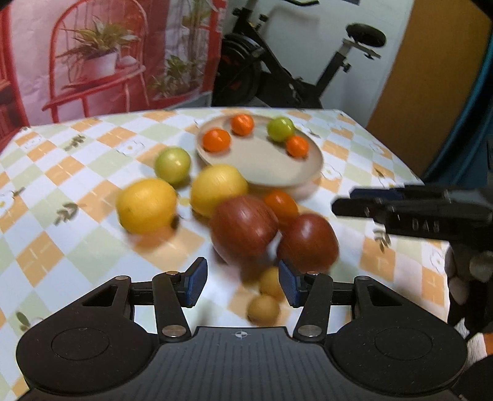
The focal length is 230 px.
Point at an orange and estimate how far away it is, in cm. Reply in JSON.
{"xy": [216, 139], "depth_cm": 32.3}
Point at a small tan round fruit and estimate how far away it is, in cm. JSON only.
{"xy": [262, 311], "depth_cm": 17.7}
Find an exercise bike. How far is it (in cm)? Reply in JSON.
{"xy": [242, 80], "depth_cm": 123.0}
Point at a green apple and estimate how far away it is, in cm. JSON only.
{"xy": [281, 127], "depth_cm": 35.9}
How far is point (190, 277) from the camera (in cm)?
10.9
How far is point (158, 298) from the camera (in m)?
0.081
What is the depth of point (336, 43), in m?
1.036
